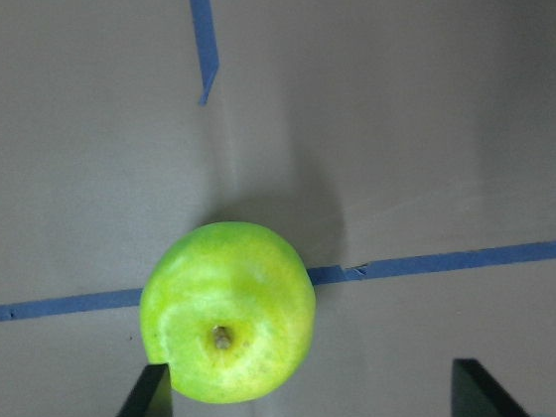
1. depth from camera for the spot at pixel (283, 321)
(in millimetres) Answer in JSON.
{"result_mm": 189}
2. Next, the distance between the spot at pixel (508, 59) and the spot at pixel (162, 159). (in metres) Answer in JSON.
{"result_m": 0.181}
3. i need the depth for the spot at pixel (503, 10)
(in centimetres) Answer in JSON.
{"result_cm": 22.1}
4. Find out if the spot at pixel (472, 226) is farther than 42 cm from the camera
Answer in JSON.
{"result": false}
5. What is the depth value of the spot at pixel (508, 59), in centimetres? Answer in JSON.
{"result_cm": 22.6}
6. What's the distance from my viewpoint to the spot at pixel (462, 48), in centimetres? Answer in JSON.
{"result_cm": 22.5}
